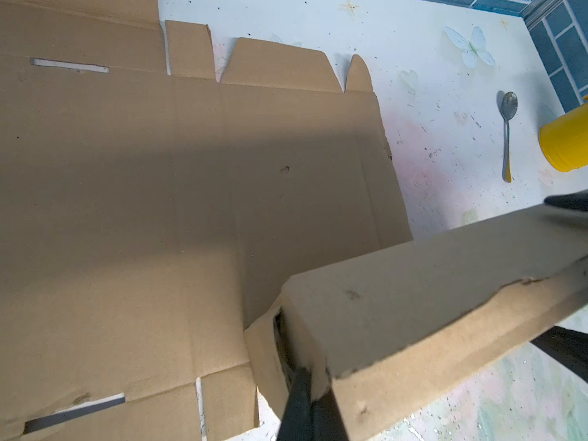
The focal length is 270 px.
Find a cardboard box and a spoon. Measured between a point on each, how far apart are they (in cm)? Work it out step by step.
Cardboard box: pixel (138, 194), depth: about 24.5 cm
Spoon: pixel (510, 99), depth: about 47.3 cm
Difference across the image: about 53.9 cm
Depth difference = 47.3 - 24.5 = 22.8 cm
Distance = sqrt(difference across the image^2 + depth difference^2) = sqrt(53.9^2 + 22.8^2) = 58.5 cm
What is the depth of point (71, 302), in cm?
21.1
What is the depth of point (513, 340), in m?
0.12
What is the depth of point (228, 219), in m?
0.27
